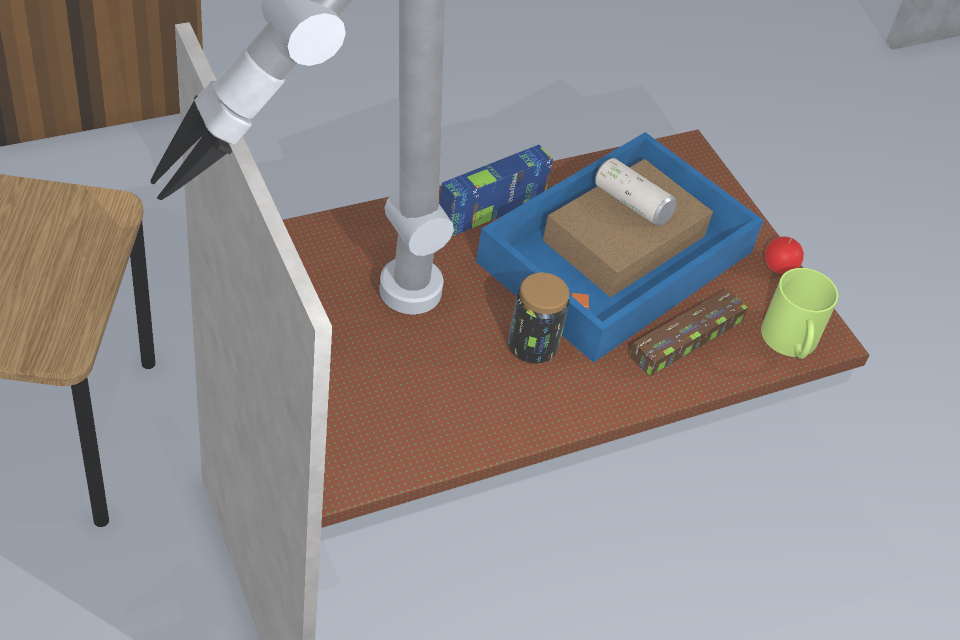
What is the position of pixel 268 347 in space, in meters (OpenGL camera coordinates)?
(-0.273, -0.036, -1.809)

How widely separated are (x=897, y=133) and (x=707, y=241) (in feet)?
5.034

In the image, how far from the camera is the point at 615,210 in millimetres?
2233

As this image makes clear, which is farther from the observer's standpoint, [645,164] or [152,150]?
[152,150]

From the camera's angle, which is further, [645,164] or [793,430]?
[793,430]

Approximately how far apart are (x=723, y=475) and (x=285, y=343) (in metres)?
1.364

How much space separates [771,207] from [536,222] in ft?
4.218

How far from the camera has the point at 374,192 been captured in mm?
3247

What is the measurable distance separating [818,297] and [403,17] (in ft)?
2.711

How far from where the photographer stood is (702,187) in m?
2.291

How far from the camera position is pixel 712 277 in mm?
2236

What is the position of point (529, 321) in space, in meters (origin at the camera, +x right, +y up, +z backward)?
(0.071, -0.002, -2.014)

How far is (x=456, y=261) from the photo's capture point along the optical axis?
220.5cm

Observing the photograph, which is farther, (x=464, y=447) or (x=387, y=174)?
(x=387, y=174)

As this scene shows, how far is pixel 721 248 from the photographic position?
7.168ft

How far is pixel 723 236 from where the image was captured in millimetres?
2308

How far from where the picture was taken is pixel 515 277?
2.147 m
